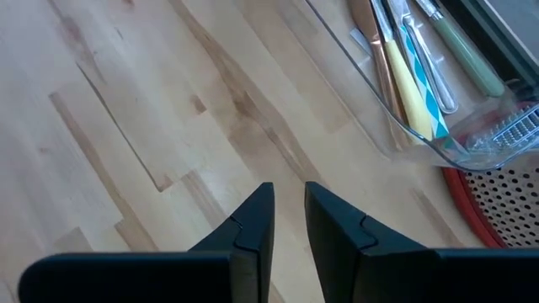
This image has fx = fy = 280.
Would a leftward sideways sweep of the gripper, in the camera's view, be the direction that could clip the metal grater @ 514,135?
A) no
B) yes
A
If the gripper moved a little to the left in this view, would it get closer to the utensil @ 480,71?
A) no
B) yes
A
